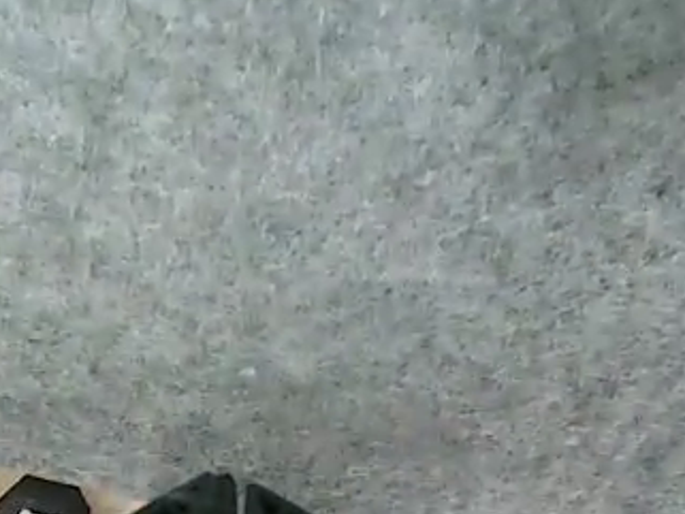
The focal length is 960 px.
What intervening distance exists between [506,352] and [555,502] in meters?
0.043

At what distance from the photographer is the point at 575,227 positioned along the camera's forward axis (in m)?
0.182

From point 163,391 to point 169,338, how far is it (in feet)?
0.046

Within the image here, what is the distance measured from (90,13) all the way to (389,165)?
0.190 feet

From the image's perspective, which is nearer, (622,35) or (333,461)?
(622,35)

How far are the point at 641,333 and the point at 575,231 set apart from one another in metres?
0.027

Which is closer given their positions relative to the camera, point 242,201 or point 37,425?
point 242,201

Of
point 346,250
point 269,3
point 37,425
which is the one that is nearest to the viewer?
point 269,3

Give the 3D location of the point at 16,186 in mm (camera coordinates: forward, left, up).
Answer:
(183, 62, 13)

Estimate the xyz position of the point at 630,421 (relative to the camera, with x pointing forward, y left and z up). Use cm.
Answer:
(20.3, -6.1, -3.5)

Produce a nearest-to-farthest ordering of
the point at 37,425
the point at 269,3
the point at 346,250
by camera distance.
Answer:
the point at 269,3
the point at 346,250
the point at 37,425

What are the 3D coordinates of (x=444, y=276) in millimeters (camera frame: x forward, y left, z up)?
(188, -20, -4)

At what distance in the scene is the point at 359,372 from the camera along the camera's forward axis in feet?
0.655

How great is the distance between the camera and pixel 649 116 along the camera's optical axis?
0.563 ft

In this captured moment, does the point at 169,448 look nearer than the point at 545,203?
No

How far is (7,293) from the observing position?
0.194m

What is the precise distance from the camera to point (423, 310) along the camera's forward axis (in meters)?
0.192

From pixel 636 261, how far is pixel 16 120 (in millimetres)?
118

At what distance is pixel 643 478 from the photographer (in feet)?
0.691

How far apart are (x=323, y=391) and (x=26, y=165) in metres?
0.075

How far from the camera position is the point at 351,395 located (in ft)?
0.664

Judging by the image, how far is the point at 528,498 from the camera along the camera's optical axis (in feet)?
0.705

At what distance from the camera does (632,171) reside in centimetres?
17.7
